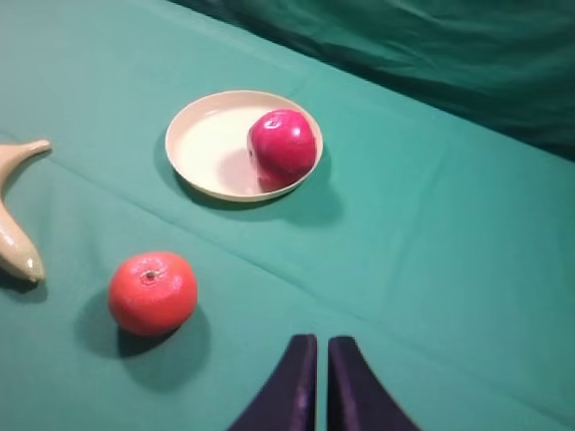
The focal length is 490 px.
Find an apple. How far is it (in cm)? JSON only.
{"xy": [154, 286], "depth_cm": 41.9}
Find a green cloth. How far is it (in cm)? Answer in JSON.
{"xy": [475, 256], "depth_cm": 54.3}
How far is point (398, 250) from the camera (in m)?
0.538
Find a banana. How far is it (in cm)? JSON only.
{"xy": [20, 260], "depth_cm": 45.3}
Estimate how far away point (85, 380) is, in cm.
42.1
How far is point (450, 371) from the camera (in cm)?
45.9
